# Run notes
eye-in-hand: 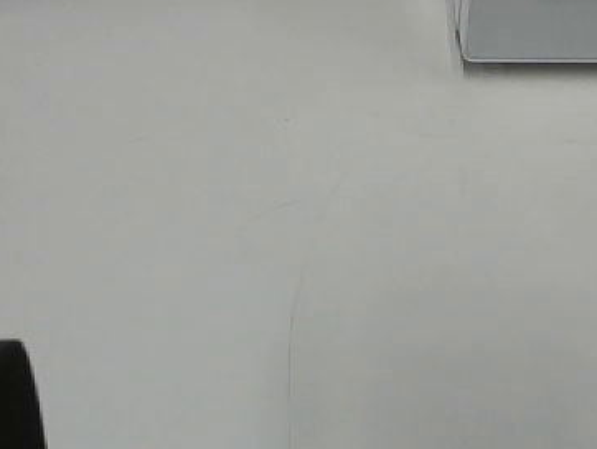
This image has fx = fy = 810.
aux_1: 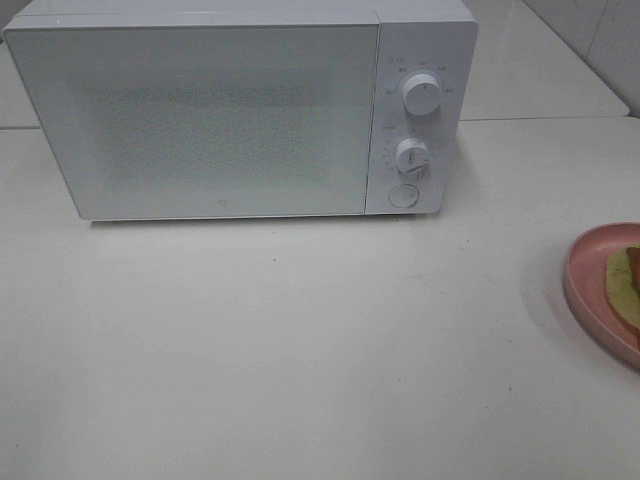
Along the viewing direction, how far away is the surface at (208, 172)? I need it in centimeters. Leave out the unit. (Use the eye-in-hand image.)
49.2
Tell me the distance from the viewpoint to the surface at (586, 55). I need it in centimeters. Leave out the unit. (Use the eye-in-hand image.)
49.9
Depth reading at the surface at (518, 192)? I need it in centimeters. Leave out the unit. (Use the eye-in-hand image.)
46.2
